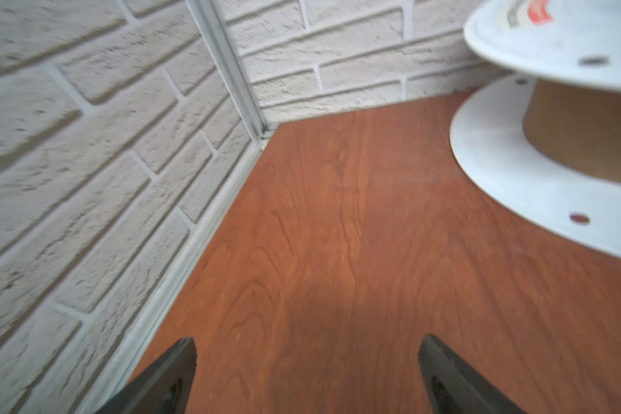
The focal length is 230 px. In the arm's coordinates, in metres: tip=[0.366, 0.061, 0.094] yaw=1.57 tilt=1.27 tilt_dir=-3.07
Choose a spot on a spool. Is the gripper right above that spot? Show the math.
Spool: at (543, 198)
Going straight down, the gripper lands at: (343, 390)
Offset right in the picture ≈ 0.184 m
Offset up in the picture ≈ 0.113 m
Picture right, in the arm's axes = (cos(yaw), sin(yaw)) = (cos(1.57), sin(1.57)) = (0.001, 1.000)
Picture up, in the arm's axes = (-sin(yaw), cos(yaw)) = (-1.000, 0.001)
Move = offset right × picture right + offset up × picture up = 0.184 × (0.001, 1.000) + 0.113 × (-1.000, 0.001) = (-0.113, 0.184) m
Goal = tip + move = (0.366, 0.061) + (-0.113, 0.184) = (0.253, 0.245) m
Length of the move = √((-0.113)² + 0.184²) = 0.216 m
Lined up (within 0.02 m)? 0.216 ≥ 0.02, so no
